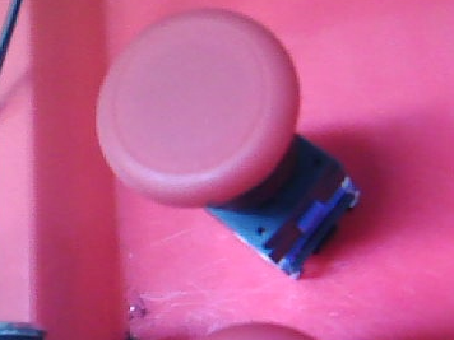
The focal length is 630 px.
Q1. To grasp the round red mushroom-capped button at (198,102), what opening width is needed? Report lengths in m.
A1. It measures about 0.038 m.

